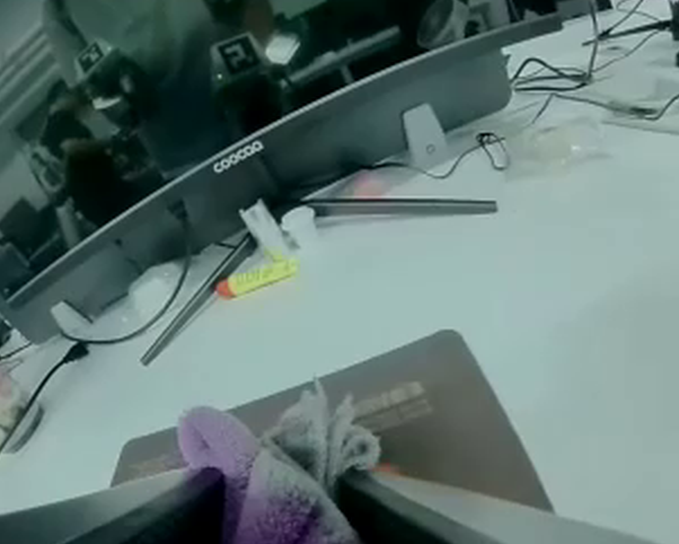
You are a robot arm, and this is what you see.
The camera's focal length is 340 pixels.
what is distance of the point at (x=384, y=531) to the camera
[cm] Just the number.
7.5

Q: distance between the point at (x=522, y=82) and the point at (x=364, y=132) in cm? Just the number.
30.1

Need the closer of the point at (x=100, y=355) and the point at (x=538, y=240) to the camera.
point at (x=538, y=240)

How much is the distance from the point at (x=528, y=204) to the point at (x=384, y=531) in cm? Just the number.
24.6

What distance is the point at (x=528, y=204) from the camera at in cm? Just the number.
24.8

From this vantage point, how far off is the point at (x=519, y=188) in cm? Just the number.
26.7

